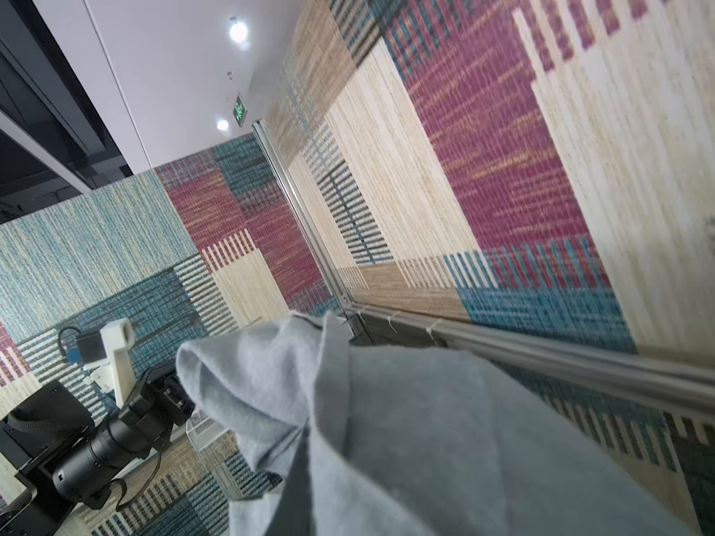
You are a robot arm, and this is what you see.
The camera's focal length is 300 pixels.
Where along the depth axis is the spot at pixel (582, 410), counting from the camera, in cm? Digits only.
47.4
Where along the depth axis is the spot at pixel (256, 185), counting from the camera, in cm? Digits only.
80.4
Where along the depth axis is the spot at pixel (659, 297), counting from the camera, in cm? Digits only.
32.8
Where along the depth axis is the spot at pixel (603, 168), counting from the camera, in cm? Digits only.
30.3
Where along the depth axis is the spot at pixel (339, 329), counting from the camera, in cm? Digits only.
10.4
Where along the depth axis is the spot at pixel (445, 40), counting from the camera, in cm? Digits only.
33.8
